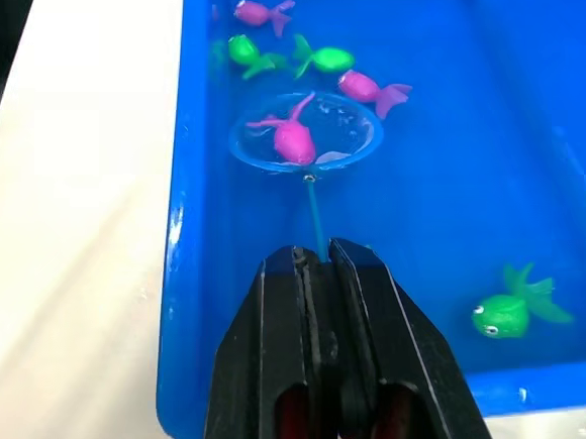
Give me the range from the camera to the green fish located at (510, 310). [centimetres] 15.1
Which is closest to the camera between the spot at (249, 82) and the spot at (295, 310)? spot at (295, 310)
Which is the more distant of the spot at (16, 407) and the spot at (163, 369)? spot at (16, 407)
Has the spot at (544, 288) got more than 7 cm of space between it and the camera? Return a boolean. true
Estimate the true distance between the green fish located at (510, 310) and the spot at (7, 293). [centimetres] 22.6
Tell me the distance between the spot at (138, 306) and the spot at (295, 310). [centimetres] 13.9
